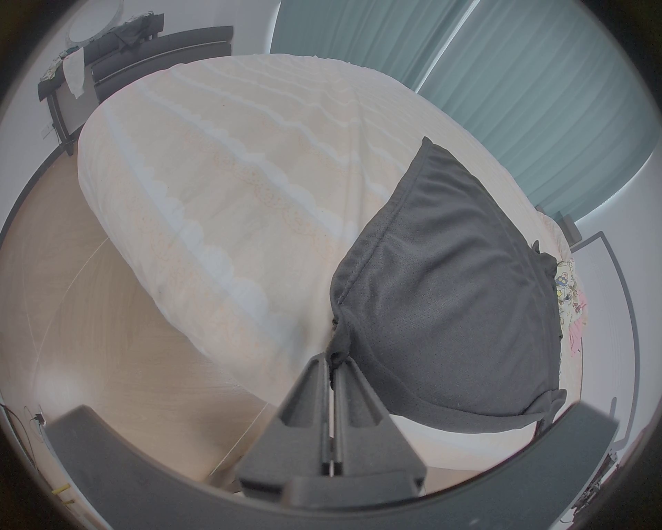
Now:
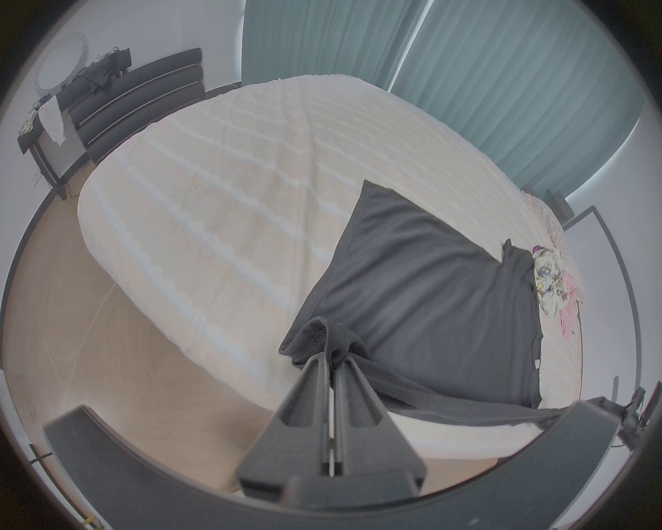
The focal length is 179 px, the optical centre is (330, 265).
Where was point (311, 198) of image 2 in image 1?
[362, 138]
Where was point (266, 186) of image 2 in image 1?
[309, 117]
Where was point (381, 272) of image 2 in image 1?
[445, 227]
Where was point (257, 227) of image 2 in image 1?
[298, 145]
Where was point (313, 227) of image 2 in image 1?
[366, 163]
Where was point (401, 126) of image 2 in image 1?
[433, 118]
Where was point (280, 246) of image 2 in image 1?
[328, 169]
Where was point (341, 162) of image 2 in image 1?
[386, 123]
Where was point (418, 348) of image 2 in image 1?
[486, 324]
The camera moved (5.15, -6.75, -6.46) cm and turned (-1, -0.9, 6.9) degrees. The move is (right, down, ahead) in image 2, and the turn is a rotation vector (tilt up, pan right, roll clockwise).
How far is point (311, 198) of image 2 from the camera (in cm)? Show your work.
Same point in image 1: (362, 138)
Lens distortion: too large to triangulate
Depth ~ 25.5 cm
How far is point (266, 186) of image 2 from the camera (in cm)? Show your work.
Same point in image 1: (309, 117)
Lens distortion: too large to triangulate
Depth ~ 25.1 cm
